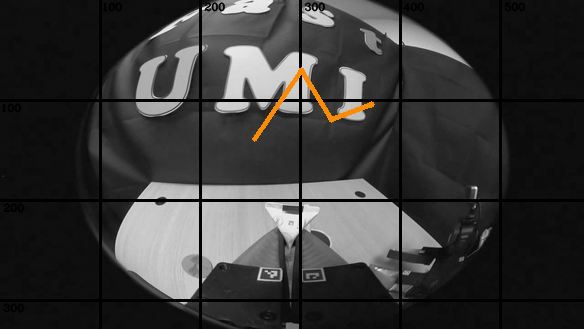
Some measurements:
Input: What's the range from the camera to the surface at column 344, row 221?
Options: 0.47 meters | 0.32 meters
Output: 0.47 meters
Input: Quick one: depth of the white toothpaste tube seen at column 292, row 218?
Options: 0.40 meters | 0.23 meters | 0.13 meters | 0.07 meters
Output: 0.13 meters
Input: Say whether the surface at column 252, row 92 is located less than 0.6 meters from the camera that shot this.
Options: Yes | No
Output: Yes
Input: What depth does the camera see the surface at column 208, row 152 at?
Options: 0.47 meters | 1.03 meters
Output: 0.47 meters
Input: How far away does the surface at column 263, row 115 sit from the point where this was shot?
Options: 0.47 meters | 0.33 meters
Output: 0.47 meters
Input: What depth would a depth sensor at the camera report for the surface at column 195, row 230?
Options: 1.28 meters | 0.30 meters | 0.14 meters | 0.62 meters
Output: 0.30 meters
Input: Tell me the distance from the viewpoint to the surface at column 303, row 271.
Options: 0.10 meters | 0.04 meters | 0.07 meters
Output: 0.07 meters
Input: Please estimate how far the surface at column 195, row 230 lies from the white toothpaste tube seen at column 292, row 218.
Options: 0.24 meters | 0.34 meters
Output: 0.34 meters
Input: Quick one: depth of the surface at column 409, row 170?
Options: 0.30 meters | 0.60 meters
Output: 0.60 meters
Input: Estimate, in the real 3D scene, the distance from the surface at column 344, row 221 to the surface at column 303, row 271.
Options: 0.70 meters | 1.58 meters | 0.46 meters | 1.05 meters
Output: 0.46 meters
